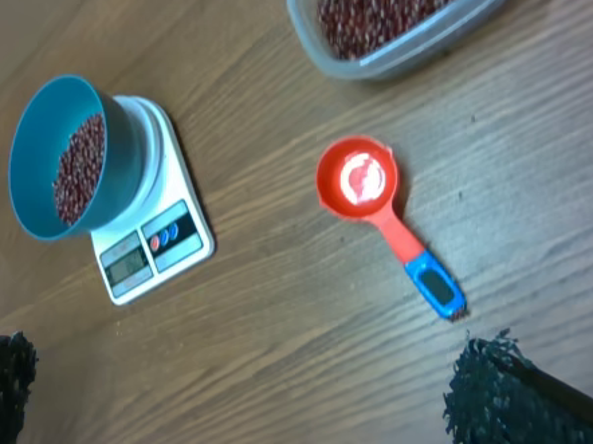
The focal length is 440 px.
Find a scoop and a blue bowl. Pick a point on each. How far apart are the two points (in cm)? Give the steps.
Scoop: pixel (357, 169), depth ≈ 34.7 cm
Blue bowl: pixel (69, 101), depth ≈ 47.9 cm
Offset across the image ≈ 29.7 cm
Depth offset = 47.9 - 34.7 = 13.2 cm
Straight-line distance = √(offset across the image² + depth offset²) = √(29.7² + 13.2²) = 32.5 cm
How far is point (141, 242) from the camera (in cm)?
47.1
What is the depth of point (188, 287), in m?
0.453
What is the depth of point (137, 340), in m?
0.485
